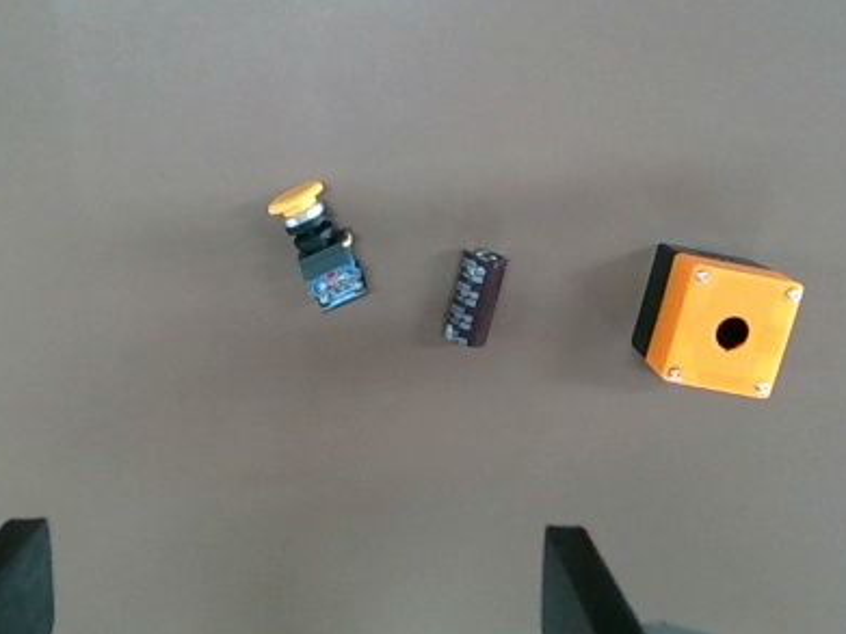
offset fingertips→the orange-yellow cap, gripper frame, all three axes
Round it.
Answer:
left 1 inch, up 2 inches, forward 15 inches
